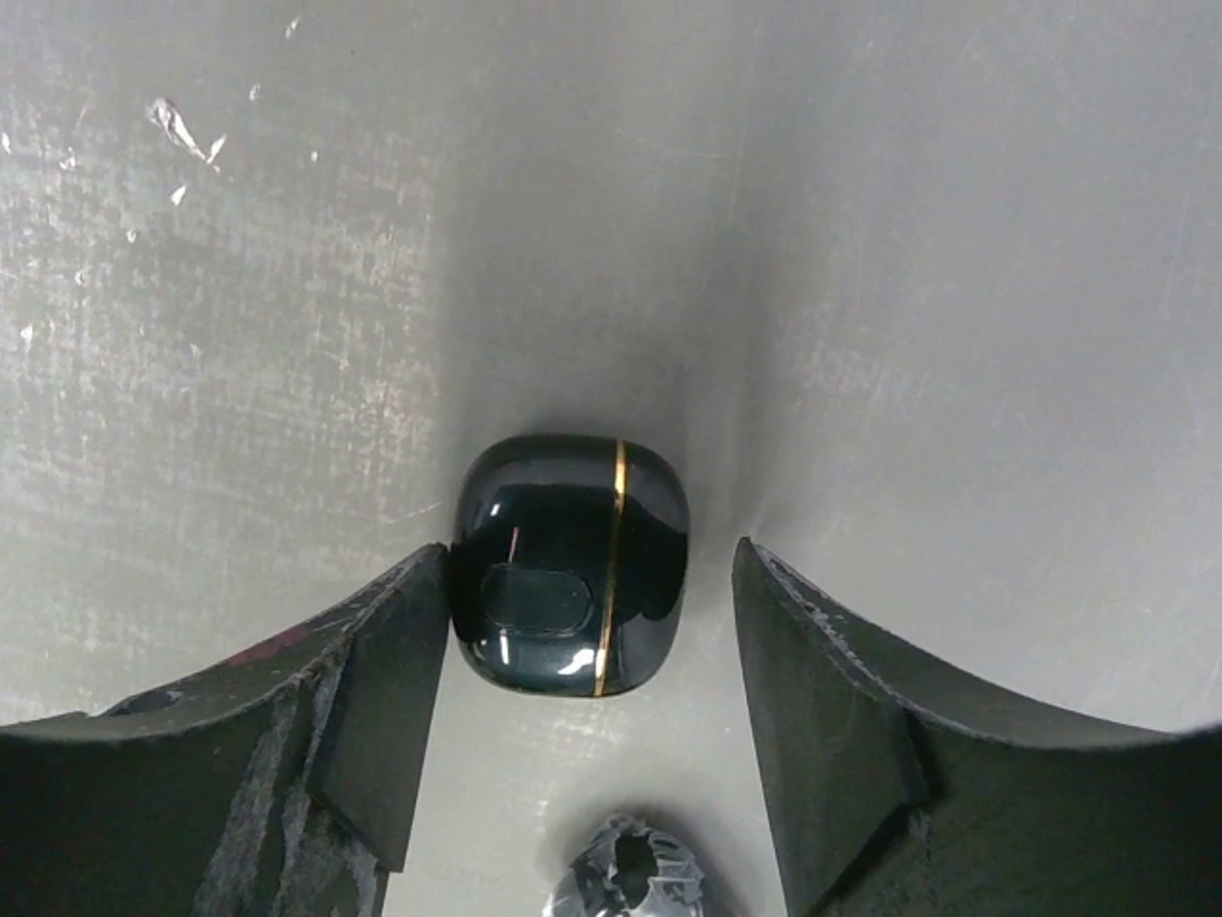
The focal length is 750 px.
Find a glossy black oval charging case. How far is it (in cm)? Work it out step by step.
Location: (569, 526)
Endpoints: (551, 694), (583, 438)
Size in the image = √((583 − 551)² + (694 − 438)²) = 258 px
Actual size ≈ 4.7 cm
Depth = focal length × actual size ÷ size in the image = 750 × 4.7 ÷ 258 = 13.7 cm
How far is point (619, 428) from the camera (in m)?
0.148
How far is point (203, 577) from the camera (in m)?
0.157
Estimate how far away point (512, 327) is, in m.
0.140
